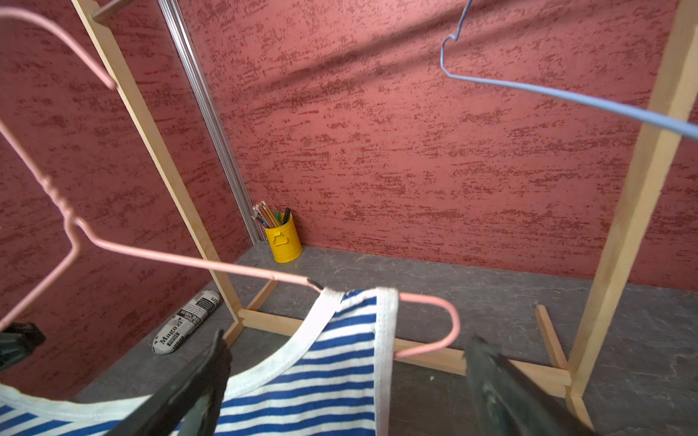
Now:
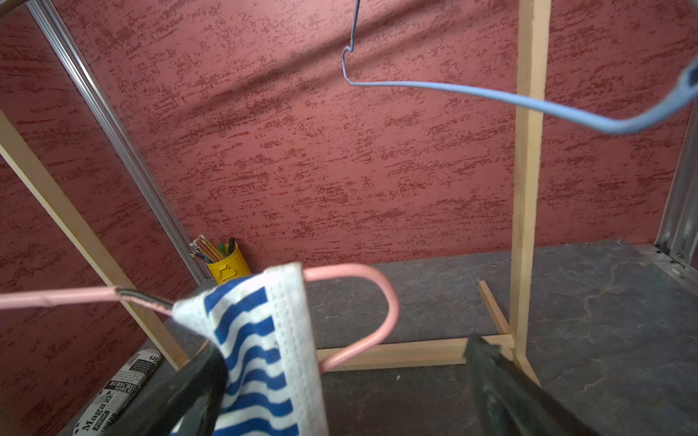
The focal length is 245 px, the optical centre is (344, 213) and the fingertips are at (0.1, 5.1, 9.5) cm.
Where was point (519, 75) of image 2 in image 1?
[658, 88]
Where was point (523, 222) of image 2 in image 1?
[617, 258]
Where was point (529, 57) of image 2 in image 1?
[678, 71]
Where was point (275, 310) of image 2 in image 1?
[378, 311]
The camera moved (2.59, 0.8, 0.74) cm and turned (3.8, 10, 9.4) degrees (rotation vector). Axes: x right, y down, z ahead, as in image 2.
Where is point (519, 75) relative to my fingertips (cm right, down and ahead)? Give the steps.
Match in image 1: (658, 88)
Lens distortion: small, but non-square pixels can throw off triangulation
Estimated depth ≈ 22.1 cm
Right of the camera ≈ 15.8 cm
Down from the camera ≈ -11.7 cm
From the fingertips = (right, down, depth) - fingertips = (15.8, -11.7, 22.1) - (0.1, 5.1, 9.5) = (15.7, -16.8, 12.6) cm
If I closed now, would that point be between the fingertips? no
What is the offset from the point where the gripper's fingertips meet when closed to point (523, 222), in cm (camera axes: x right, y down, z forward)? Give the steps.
Match in image 1: (617, 258)
Lens distortion: small
With the camera's turn undone = (617, 258) rotated by (-3.8, -10, -9.4) degrees = (542, 231)
Parallax in x = 542 - 523 = 19 px
Pixels from centre = 542 - 344 = 198 px
Depth = (focal length · move right - pixels from centre · move ahead) / parallax = (245 · 2.59 - 198 · 0.74) / 19 = (634.55 - 146.52) / 19 = 488.03 / 19 = 25.7 cm
Right of the camera = (x - centre x) · depth / focal length = (523 - 344) · 25.7 / 245 = 18.8 cm
Down from the camera = (y - centre y) · depth / focal length = (222 - 213) · 25.7 / 245 = 0.9 cm
From the fingertips = (right, down, depth) - fingertips = (18.8, 0.9, 25.7) - (0.1, 5.1, 9.5) = (18.7, -4.2, 16.2) cm
If I closed now, would that point be between the fingertips? no
